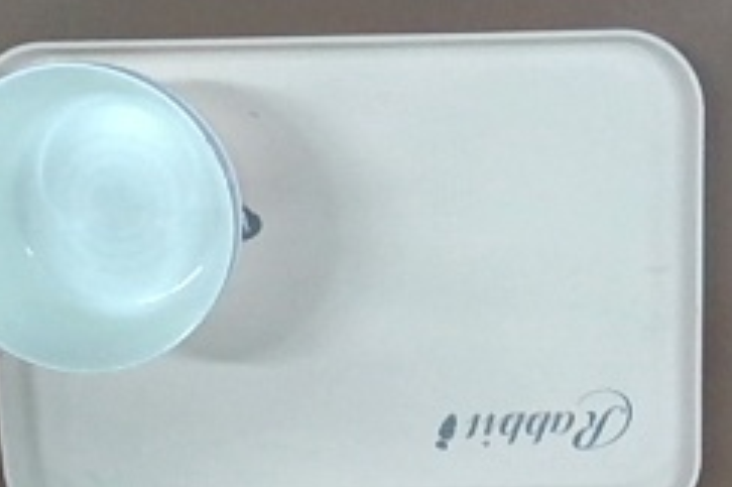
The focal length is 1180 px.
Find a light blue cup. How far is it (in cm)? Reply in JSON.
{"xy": [77, 195], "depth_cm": 47.8}
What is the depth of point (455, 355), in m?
0.51
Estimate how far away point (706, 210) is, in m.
0.51
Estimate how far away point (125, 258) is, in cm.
48.3
